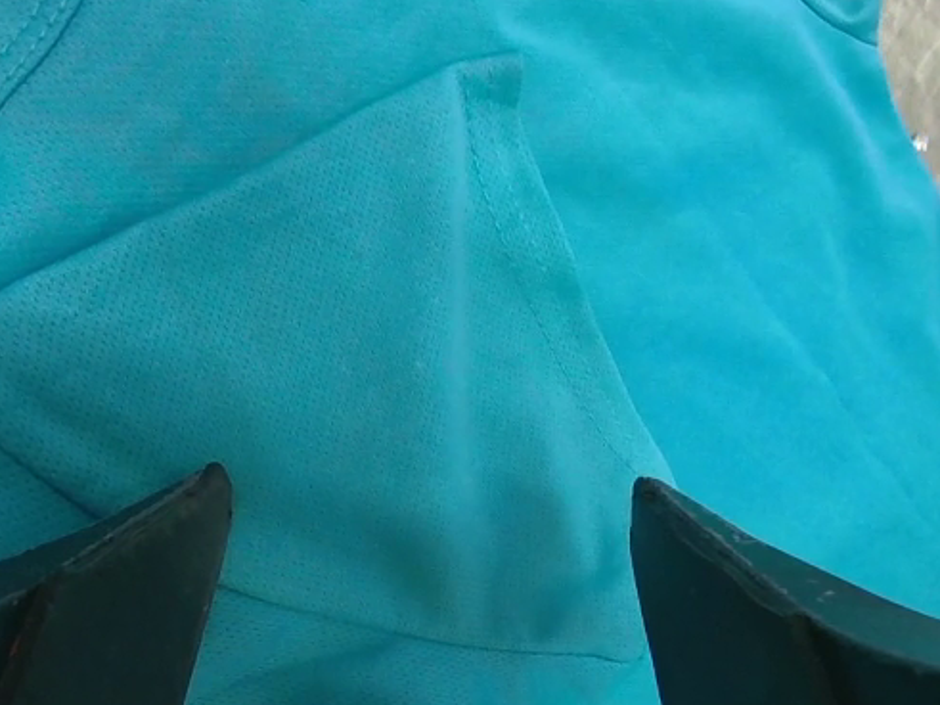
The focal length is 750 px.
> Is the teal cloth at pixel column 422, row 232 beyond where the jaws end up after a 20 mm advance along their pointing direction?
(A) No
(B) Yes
(B)
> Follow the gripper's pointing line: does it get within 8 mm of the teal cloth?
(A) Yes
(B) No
(B)
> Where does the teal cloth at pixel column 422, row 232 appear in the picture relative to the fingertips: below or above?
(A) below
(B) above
(B)
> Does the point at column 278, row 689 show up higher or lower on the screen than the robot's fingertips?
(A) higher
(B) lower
(B)
